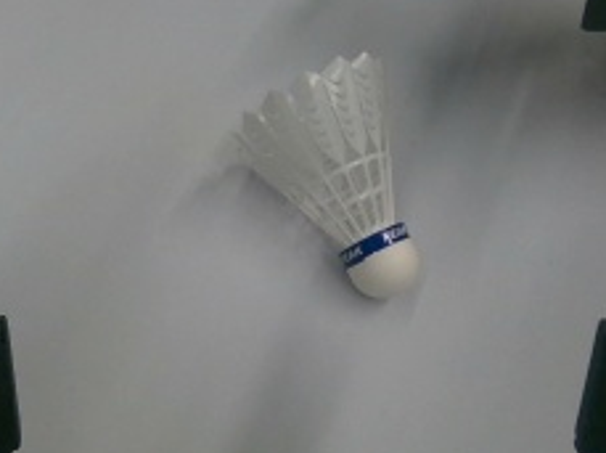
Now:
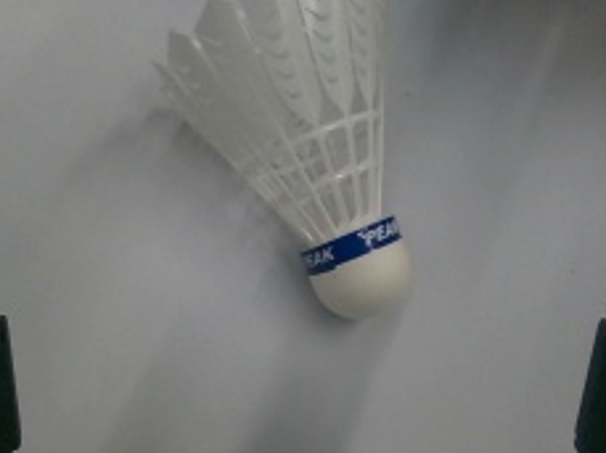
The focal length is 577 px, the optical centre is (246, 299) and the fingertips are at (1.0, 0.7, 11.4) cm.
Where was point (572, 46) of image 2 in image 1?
[538, 97]
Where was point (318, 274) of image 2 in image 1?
[352, 266]
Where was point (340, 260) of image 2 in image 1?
[367, 254]
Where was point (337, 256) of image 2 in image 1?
[364, 251]
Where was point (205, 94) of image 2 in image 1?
[267, 150]
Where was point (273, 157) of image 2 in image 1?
[315, 188]
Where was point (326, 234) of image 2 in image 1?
[356, 237]
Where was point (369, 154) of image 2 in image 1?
[381, 181]
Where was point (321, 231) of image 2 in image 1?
[352, 236]
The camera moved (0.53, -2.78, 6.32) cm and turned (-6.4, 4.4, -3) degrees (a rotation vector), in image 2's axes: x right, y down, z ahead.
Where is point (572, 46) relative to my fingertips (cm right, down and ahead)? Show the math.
Match in image 1: (538, 97)
Lens distortion: small
With the camera's turn undone = (538, 97) rotated by (6.4, -4.4, 3) degrees = (508, 45)
Disparity in x = 508 − 572 = -64 px
Pixels from centre = 508 − 246 = 262 px
Depth = (focal length × move right − pixels from centre × move ahead) / disparity = (577 × 0.53 − 262 × 6.32) / (-64) = (305.81 − 1655.84) / (-64) = -1350.03 / (-64) = 21.1 cm
Right of the camera ≈ 12.1 cm
Down from the camera ≈ -9.4 cm
From the fingertips = (right, down, depth) − fingertips = (12.1, -9.4, 21.1) − (1.0, 0.7, 11.4) = (11.1, -10.1, 9.7) cm
Between the fingers? no
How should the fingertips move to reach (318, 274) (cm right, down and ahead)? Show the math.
Match in image 1: (352, 266)
Lens distortion: small
With the camera's turn undone = (352, 266) rotated by (6.4, -4.4, 3) degrees = (311, 206)
Disparity in y = 206 − 274 = -68 px
Pixels from centre = 206 − 299 = -93 px
Depth = (focal length × move down − pixels from centre × move ahead) / disparity = (577 × (-2.78) − (-93) × 6.32) / (-68) = (-1604.06 − (-587.76)) / (-68) = -1016.3 / (-68) = 14.9 cm
Right of the camera = (x − centre x) × depth / focal length = (318 − 246) × 14.9 / 577 = 1.9 cm
Down from the camera = (y − centre y) × depth / focal length = (274 − 299) × 14.9 / 577 = -0.6 cm
From the fingertips = (right, down, depth) − fingertips = (1.9, -0.6, 14.9) − (1.0, 0.7, 11.4) = (0.9, -1.3, 3.5) cm
Between the fingers? no
